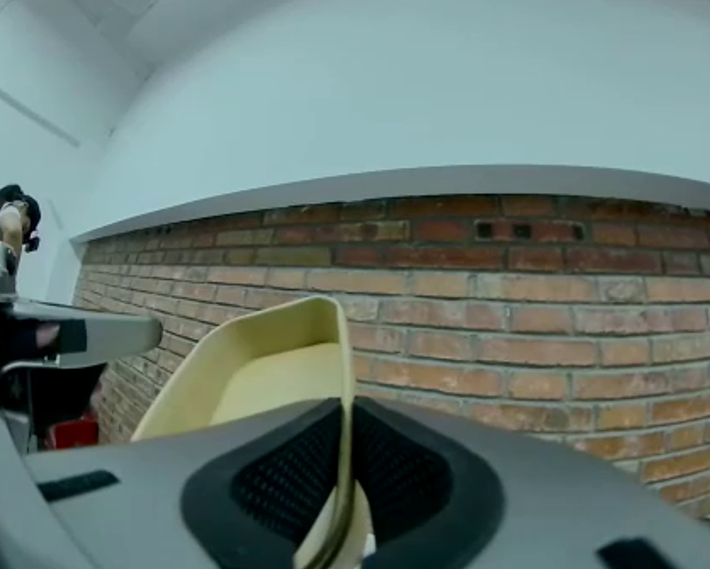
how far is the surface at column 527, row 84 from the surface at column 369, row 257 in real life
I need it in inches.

18.7 in.

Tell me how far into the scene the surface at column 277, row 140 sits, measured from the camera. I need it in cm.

52.4 cm.

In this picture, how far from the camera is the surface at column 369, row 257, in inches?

21.1 in.

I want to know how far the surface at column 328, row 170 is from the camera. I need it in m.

0.451 m.

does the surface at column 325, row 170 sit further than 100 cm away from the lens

No.

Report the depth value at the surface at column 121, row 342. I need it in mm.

122 mm.

